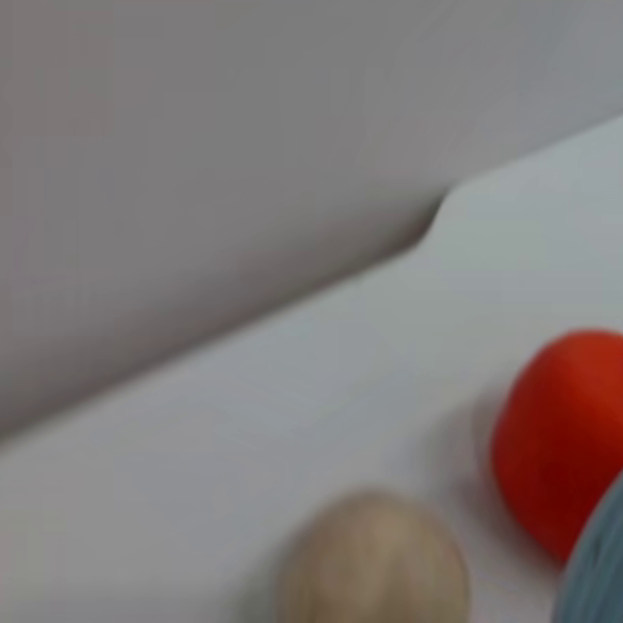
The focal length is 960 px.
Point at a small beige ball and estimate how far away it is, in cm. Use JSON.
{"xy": [376, 570], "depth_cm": 28.3}
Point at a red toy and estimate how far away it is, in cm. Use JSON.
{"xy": [587, 434], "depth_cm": 31.4}
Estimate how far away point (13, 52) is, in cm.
27.5
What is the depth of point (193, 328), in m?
0.418
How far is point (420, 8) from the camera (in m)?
0.367
